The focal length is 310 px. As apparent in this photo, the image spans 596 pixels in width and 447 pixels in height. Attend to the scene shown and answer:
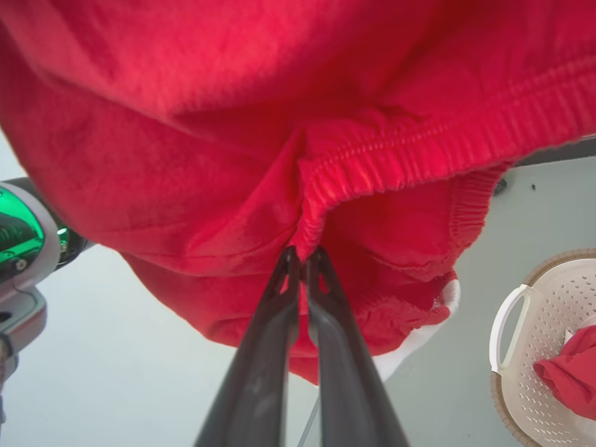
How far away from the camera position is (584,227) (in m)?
0.49

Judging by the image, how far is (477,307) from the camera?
588mm

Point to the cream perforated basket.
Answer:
(545, 298)

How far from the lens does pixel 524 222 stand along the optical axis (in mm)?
595

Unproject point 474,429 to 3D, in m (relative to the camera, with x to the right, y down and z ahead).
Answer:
(0.301, 0.350, 0.466)

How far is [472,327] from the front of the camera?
0.57m

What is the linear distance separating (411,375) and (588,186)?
20.07 inches

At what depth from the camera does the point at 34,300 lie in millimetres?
112

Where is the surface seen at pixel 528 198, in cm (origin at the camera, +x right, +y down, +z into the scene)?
(49.3, -5.5, 61.9)

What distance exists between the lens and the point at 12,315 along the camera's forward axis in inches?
4.09

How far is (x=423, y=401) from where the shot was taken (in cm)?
57.7

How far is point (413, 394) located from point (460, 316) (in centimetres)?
19.5

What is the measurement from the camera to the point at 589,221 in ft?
1.60
